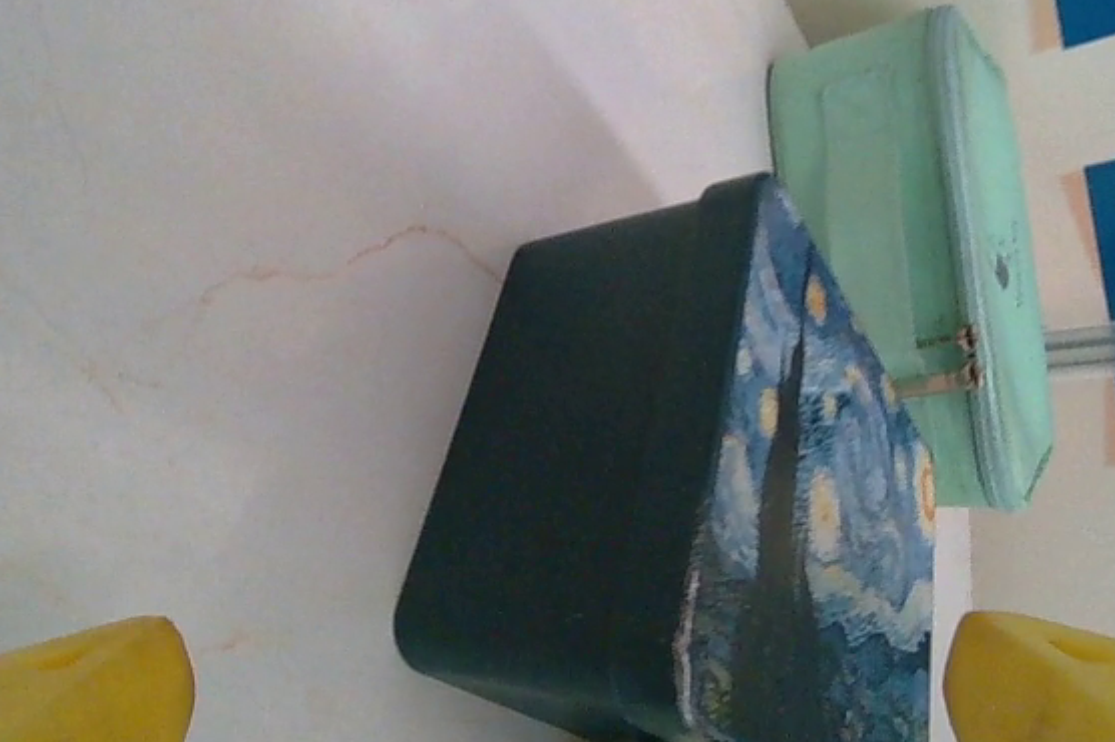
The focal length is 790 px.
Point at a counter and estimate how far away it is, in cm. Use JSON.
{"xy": [211, 125], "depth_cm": 15.5}
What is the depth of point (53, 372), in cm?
12.8
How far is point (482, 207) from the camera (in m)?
0.220
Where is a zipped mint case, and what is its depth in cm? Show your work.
Location: (913, 245)
Edge pixels: (869, 30), (975, 506)
Span in the image = sqrt((975 - 869)^2 + (506 - 30)^2) = 488 px
Physical span ≈ 23.8 cm
Distance from the camera = focal length * physical span / span in the image = 790 * 23.8 / 488 = 38.5 cm
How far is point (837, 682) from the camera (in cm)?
19.1
